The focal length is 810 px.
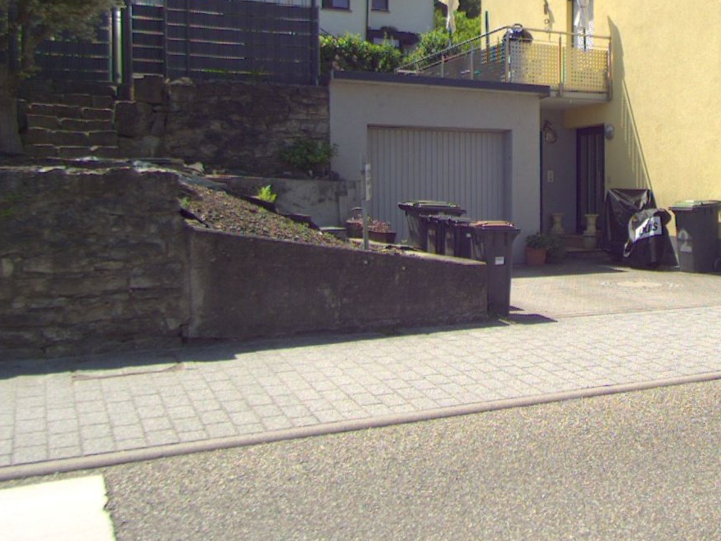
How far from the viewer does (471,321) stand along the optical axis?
25.3 feet

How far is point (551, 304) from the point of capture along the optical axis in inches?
338

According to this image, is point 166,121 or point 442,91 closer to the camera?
point 166,121

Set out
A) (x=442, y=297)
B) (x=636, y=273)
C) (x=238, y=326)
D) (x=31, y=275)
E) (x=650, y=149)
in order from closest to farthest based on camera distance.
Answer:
1. (x=31, y=275)
2. (x=238, y=326)
3. (x=442, y=297)
4. (x=636, y=273)
5. (x=650, y=149)

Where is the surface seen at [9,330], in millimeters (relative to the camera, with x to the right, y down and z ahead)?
(-2498, 395, 6495)

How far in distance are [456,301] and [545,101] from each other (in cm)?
867

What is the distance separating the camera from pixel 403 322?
7.57 metres

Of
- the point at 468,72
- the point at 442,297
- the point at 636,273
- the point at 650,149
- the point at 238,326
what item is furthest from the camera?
the point at 468,72

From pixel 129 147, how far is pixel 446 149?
15.2 feet

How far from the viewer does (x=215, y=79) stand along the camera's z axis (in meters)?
11.5

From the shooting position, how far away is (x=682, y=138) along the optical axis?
1235 centimetres

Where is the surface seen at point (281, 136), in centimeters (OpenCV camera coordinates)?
(-110, -185, 1181)

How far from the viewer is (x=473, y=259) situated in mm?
7880

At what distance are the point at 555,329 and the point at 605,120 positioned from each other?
808cm

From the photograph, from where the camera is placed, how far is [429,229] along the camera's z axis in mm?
9188

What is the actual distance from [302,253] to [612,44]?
923 centimetres

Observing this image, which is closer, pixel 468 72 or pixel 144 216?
pixel 144 216

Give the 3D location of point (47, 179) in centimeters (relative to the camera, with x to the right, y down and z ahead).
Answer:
(-230, -68, 655)

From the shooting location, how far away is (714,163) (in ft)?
38.4

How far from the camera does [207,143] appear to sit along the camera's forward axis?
1150cm

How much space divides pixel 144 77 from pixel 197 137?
991mm

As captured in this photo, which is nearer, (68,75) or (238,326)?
(238,326)

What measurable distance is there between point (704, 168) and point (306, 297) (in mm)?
7605
